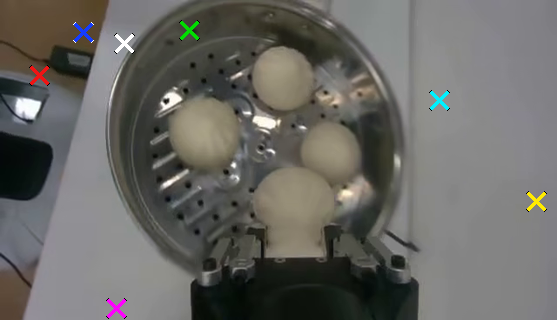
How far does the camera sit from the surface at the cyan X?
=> about 56.2 cm
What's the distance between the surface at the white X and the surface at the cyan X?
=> about 58.2 cm
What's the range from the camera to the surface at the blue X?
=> about 112.6 cm
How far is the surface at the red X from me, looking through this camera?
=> about 105.7 cm
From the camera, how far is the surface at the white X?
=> about 46.6 cm
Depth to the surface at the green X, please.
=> about 30.1 cm
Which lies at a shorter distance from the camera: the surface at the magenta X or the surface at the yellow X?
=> the surface at the magenta X
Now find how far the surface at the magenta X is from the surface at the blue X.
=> about 116.8 cm
